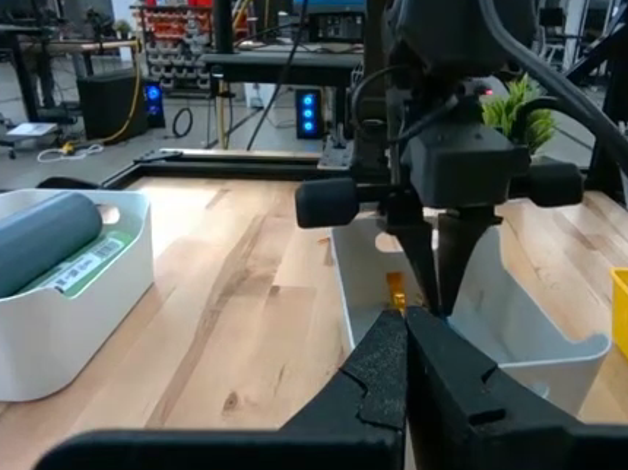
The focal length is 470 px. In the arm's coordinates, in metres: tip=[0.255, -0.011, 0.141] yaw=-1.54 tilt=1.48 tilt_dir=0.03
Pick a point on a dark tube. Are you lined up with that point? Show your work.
Dark tube: at (16, 248)
Where the gripper would land, going straight down: below the image
Gap right in the image ≈ -0.258 m
Gap up in the image ≈ 0.215 m
Image right, in the arm's axes = (cos(yaw), sin(yaw)) = (cos(-1.54), sin(-1.54)) = (0.031, -1.000)
Image up, in the arm's axes = (-sin(yaw), cos(yaw)) = (1.000, 0.031)
Move = gap right × image right + gap up × image up = -0.258 × (0.031, -1.000) + 0.215 × (1.000, 0.031) = (0.207, 0.265) m
Target = tip + move = (0.255, -0.011) + (0.207, 0.265) = (0.462, 0.254) m
Length of the move = √(0.207² + 0.265²) = 0.336 m
Lined up (within 0.02 m)? 0.336 ≥ 0.02, so no
